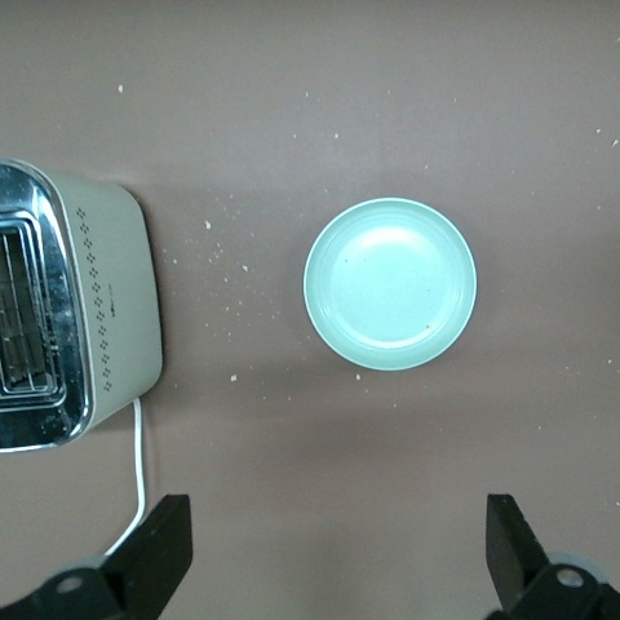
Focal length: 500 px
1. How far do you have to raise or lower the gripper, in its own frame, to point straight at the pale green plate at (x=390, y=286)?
Up: 59 mm
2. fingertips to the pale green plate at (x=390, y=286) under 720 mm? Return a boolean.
True
